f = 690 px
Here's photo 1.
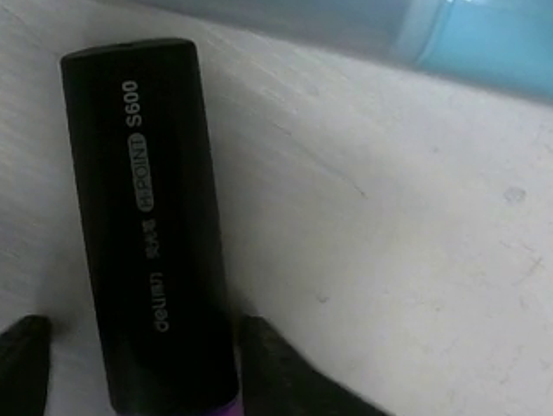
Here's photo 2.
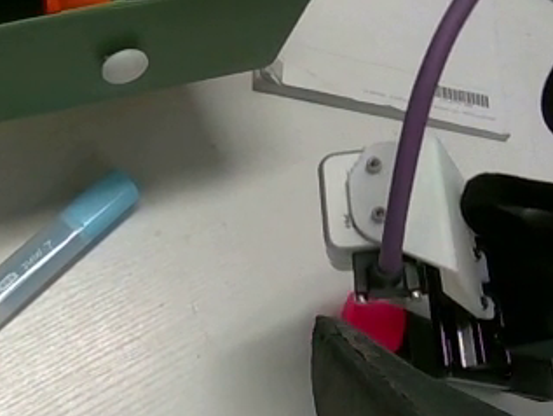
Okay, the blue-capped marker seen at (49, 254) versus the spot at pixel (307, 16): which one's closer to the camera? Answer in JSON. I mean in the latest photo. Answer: {"estimate": "blue-capped marker seen at (49, 254)"}
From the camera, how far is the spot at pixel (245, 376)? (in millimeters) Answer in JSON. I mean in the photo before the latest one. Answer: {"estimate_mm": 130}
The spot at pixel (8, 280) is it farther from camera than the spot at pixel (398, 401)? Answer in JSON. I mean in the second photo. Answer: {"estimate": true}
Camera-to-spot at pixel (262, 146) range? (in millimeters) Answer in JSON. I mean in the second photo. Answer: {"estimate_mm": 444}
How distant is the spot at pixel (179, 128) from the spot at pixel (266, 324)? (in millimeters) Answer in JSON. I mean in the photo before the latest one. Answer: {"estimate_mm": 43}
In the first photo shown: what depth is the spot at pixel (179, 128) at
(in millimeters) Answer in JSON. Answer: {"estimate_mm": 120}
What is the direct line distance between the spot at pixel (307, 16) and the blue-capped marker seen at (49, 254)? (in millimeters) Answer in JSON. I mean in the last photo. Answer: {"estimate_mm": 254}
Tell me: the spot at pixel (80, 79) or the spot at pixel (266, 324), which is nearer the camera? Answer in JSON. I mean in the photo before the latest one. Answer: {"estimate": "spot at pixel (80, 79)"}
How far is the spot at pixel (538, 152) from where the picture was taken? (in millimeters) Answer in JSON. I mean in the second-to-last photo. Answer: {"estimate_mm": 144}
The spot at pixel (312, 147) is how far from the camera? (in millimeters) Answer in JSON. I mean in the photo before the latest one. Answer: {"estimate_mm": 137}
